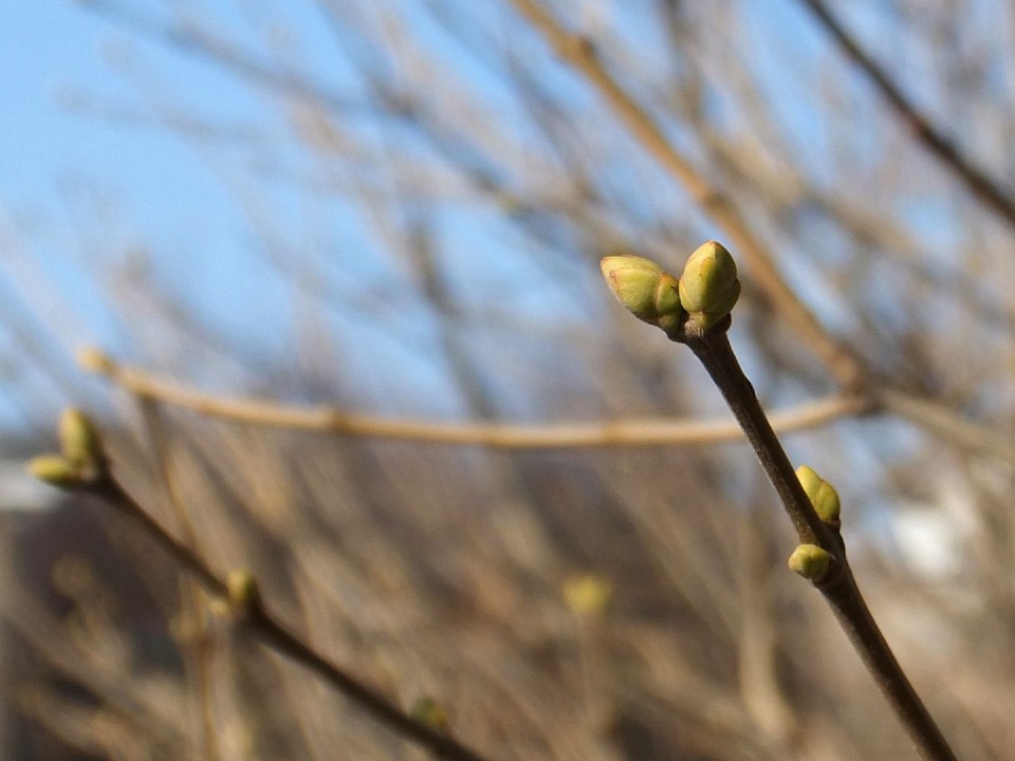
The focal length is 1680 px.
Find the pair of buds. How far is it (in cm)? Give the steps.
Pixel: (674, 293)
Edge pixels: (607, 283), (739, 291)
Apparent size = √((739 − 607)² + (291 − 283)²) = 132 px
True size ≈ 1.4 cm
Distance from the camera = focal length × true size / apparent size = 1680 × 1.4 / 132 = 17.8 cm
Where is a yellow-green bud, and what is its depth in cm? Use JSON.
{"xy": [708, 284], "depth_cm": 17.5}
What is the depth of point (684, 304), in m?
0.177
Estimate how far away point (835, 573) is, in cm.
19.6
